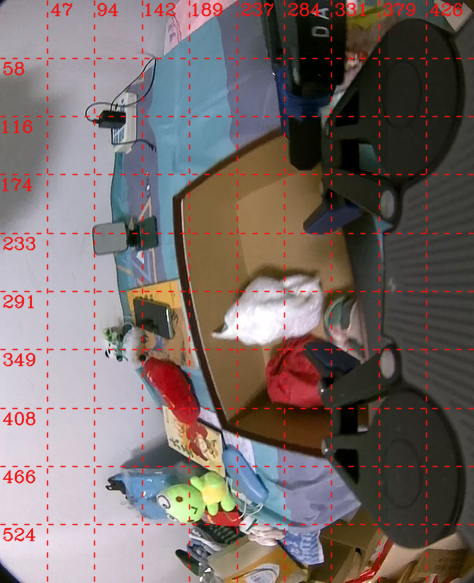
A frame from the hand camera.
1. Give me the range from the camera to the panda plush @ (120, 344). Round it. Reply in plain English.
It's roughly 0.59 m from the lens.
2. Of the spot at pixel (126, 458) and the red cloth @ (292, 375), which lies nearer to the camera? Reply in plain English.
That would be the red cloth @ (292, 375).
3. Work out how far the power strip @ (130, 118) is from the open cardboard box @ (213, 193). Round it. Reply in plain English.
Around 0.44 m, point to point.
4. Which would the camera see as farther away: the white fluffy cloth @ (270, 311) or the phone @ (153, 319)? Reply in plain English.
The phone is deeper.
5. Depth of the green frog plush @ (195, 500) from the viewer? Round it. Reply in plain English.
0.47 m, roughly.
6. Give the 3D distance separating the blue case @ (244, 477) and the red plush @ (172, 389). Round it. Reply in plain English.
That's roughly 0.24 m.
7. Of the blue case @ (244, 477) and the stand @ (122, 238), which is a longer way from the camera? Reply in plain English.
the stand
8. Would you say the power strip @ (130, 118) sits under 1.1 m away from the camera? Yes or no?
Yes
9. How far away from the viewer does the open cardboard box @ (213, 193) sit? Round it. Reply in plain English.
Roughly 0.34 m.
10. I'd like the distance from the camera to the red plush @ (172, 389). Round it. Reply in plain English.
It's about 0.53 m away.
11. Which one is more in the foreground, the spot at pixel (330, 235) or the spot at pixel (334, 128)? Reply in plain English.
Closer: the spot at pixel (334, 128)
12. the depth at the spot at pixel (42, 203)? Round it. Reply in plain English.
The depth is 0.49 m.
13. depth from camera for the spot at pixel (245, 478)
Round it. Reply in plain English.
I'd estimate 0.45 m.
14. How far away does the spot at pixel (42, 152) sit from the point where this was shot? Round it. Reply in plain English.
The depth is 0.47 m.
